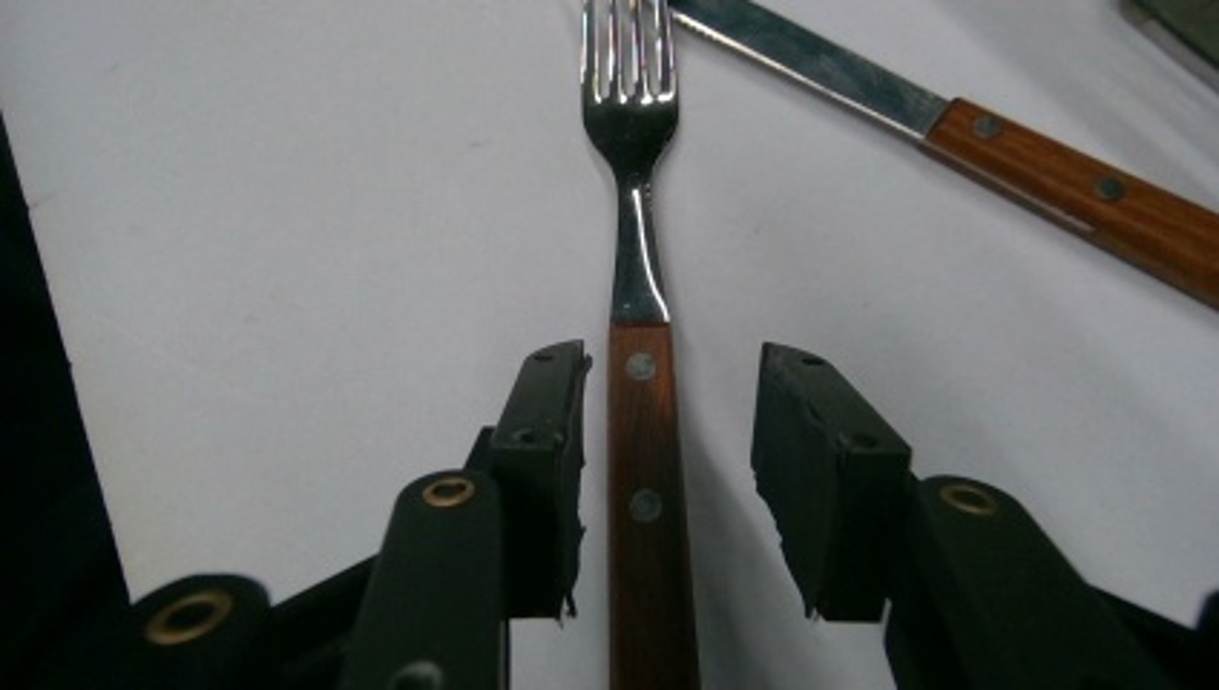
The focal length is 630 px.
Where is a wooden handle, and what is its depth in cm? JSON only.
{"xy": [1157, 231], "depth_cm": 12.4}
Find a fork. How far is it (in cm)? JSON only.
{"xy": [628, 84], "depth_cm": 15.9}
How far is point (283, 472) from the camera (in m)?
0.131
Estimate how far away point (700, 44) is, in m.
0.162
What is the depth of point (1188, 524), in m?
0.113
